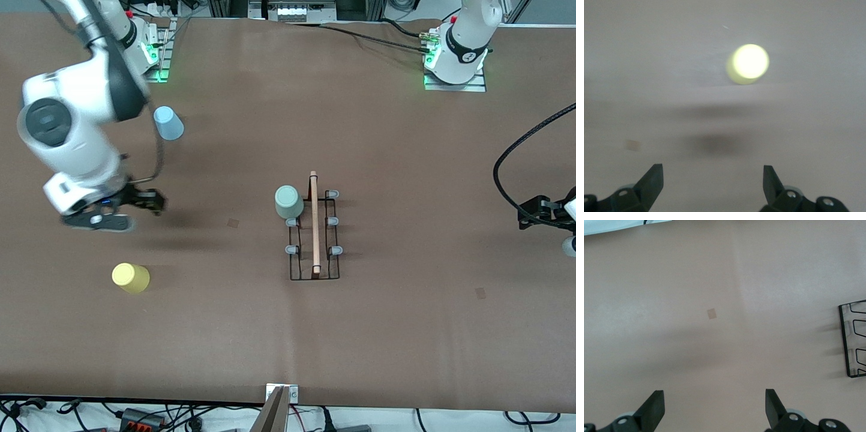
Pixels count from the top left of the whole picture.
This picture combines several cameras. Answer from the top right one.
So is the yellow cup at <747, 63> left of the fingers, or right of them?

Right.

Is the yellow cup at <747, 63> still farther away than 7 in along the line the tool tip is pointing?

No.

